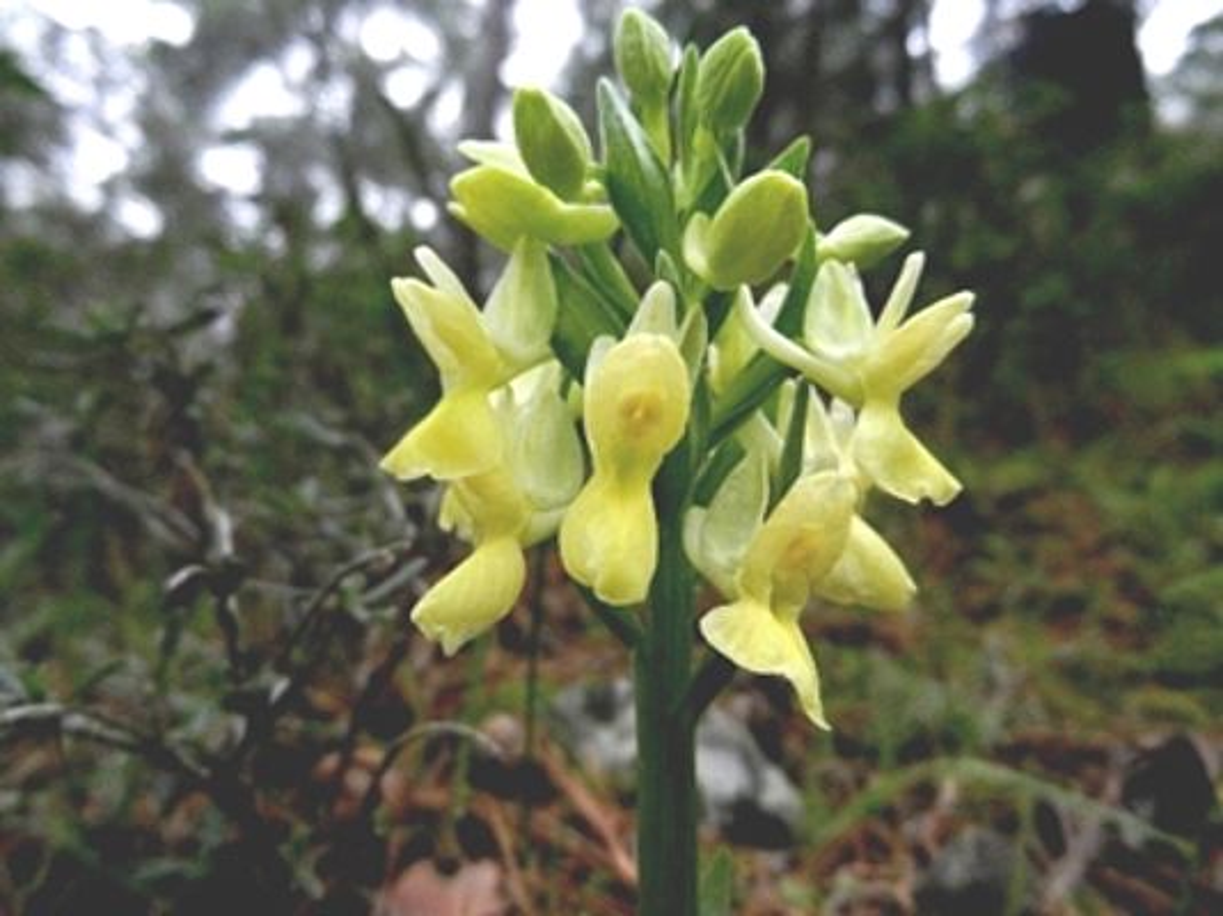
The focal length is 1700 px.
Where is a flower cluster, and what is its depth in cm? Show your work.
Position in the image: (672, 362)
Endpoints: (624, 19), (816, 720)
Span in the image = sqrt((816 - 624)^2 + (720 - 19)^2) = 727 px
Actual span: about 5.5 cm
Depth = focal length * actual span / span in the image = 1700 * 5.5 / 727 = 12.9 cm
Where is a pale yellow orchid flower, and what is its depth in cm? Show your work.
Position in the image: (505, 511)
Endpoints: (445, 651), (557, 372)
Span in the image = sqrt((557 - 445)^2 + (651 - 372)^2) = 301 px
Actual span: about 2.2 cm
Depth = focal length * actual span / span in the image = 1700 * 2.2 / 301 = 12.4 cm
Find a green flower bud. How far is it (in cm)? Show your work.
Position in the image: (525, 209)
Endpoints: (452, 193), (614, 230)
Span in the image = sqrt((614 - 452)^2 + (230 - 193)^2) = 166 px
Actual span: about 1.3 cm
Depth = focal length * actual span / span in the image = 1700 * 1.3 / 166 = 13.3 cm
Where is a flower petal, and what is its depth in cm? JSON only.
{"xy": [612, 539], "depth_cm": 11.9}
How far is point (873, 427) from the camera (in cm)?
12.9
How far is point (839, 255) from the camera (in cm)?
13.6
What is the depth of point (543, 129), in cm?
12.9
